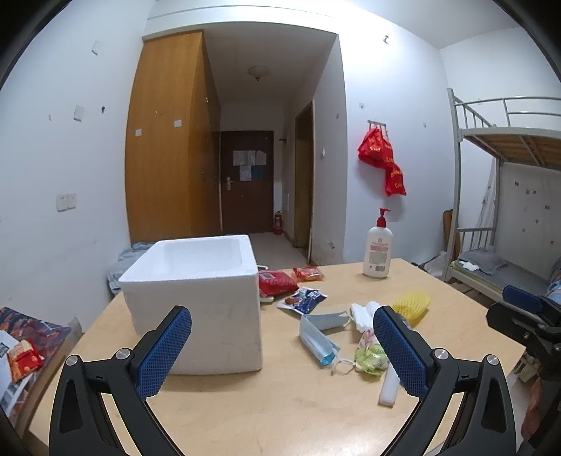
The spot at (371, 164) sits 1.60 m from the camera.
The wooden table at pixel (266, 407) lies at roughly 0.21 m from the camera.
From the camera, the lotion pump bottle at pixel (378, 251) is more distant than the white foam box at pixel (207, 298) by 0.32 m.
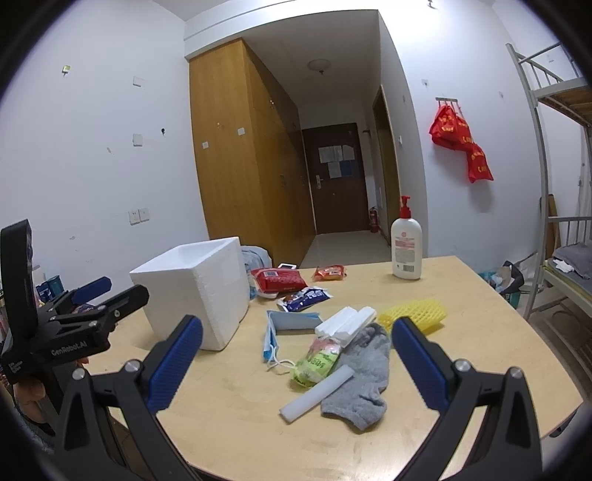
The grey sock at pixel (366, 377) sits 0.26 m from the camera.
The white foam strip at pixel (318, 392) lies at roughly 0.24 m from the camera.
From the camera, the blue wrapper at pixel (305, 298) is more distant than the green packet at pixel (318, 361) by 0.20 m.
